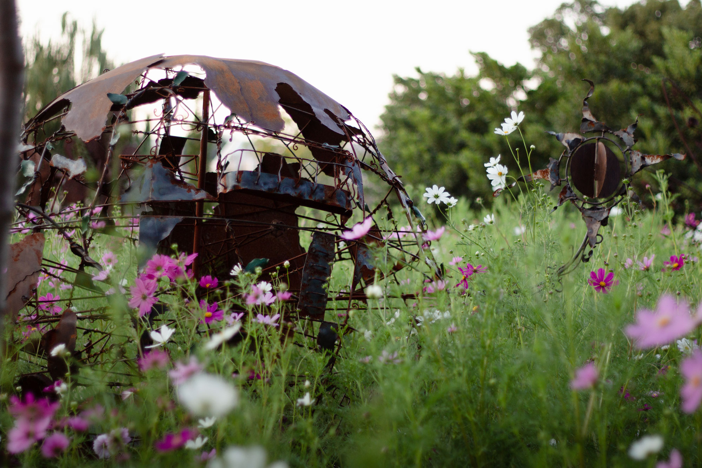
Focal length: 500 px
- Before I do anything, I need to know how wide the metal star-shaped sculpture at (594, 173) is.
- Around 0.40 meters
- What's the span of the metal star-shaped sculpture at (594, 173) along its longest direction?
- Around 0.58 meters
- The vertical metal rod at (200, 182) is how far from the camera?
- Around 1.47 meters
